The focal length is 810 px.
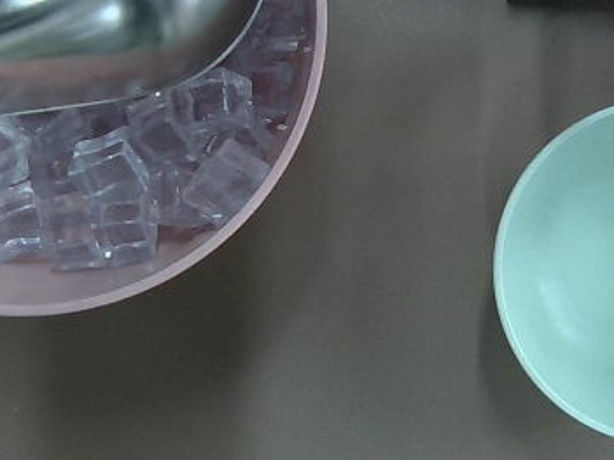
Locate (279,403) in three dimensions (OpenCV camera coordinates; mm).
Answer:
(-12, 77, 363)

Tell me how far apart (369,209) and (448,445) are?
112 millimetres

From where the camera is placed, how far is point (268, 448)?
36.2 centimetres

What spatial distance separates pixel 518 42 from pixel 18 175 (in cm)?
22.2

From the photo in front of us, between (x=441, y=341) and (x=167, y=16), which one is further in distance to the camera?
(x=441, y=341)

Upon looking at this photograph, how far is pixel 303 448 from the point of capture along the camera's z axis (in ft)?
1.185

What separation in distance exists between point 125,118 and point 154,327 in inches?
4.04

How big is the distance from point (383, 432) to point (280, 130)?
0.146 meters

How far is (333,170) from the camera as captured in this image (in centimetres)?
36.9

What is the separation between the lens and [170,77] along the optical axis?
0.949ft

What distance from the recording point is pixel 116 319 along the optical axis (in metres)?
0.370

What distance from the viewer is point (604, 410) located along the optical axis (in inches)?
12.22

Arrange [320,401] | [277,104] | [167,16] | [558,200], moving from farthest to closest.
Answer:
[320,401] → [558,200] → [277,104] → [167,16]

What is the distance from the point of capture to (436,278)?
363 mm

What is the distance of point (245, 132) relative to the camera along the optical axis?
308 millimetres

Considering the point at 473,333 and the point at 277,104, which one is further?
the point at 473,333

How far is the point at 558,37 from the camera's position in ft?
1.203

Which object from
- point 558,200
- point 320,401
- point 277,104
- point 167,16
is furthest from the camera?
point 320,401

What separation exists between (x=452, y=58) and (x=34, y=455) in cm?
25.8

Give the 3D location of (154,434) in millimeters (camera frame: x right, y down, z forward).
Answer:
(-67, 91, 366)

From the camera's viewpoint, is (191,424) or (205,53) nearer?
(205,53)

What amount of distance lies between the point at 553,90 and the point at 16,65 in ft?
0.741

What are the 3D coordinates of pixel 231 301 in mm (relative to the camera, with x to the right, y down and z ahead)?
(-33, 32, 368)
